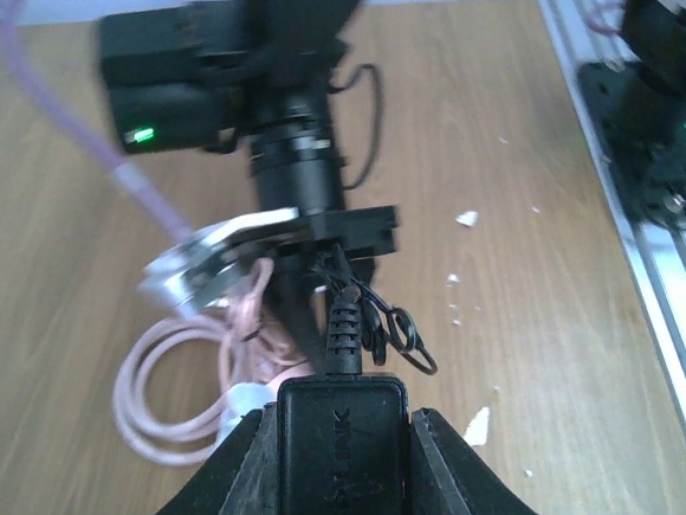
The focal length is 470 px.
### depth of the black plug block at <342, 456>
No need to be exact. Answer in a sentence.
From the lens, the black plug block at <342, 456> is about 3 inches away.

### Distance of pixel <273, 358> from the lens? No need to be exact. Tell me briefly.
From the lens, pixel <273, 358> is about 12 inches away.

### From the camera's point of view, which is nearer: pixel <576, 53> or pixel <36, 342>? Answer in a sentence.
Comparing pixel <576, 53> with pixel <36, 342>, the nearer to the camera is pixel <36, 342>.

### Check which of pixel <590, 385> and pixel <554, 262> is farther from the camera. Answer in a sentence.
Measured from the camera, the farther of pixel <590, 385> and pixel <554, 262> is pixel <554, 262>.

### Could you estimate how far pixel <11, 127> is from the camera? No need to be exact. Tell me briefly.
Pixel <11, 127> lies at roughly 20 inches from the camera.

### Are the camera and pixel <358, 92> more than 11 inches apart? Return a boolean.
true

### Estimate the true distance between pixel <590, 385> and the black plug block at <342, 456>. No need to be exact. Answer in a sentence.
The vector from pixel <590, 385> to the black plug block at <342, 456> has a length of 12 inches.

